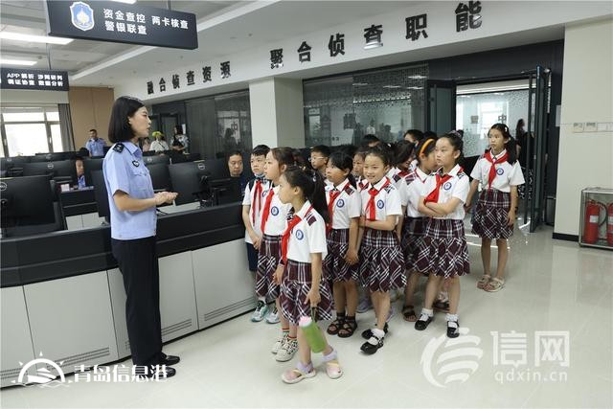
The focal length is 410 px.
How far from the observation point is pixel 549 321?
2.80m

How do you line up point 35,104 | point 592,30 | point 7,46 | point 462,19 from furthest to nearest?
point 35,104
point 7,46
point 462,19
point 592,30

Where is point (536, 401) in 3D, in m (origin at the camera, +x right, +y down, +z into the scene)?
(1.11, 0.95, 2.00)

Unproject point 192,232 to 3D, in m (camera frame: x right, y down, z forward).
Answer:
(-0.75, 0.18, 2.72)

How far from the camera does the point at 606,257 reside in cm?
413

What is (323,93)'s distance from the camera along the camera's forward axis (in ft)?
26.8

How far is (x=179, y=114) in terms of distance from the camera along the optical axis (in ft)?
39.4

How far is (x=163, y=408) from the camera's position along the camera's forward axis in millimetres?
2055

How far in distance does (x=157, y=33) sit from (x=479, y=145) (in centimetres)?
563

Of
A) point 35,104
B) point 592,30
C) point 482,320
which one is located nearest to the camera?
point 482,320

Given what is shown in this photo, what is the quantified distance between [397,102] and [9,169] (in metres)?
5.71

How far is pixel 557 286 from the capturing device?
340cm

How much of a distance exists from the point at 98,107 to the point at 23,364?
12.7 meters

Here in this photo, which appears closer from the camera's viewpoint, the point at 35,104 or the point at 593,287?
the point at 593,287

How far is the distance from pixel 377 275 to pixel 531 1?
3.82 metres

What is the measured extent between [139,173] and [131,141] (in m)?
0.19

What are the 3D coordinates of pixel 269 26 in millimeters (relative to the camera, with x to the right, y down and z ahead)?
(-559, -2700, 6262)

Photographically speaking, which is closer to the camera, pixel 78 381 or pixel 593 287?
pixel 78 381

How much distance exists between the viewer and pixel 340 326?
275 cm

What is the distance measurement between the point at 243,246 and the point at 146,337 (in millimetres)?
940

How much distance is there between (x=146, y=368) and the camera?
7.63ft

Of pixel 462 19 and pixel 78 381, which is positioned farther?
pixel 462 19

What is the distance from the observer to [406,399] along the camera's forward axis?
205 centimetres
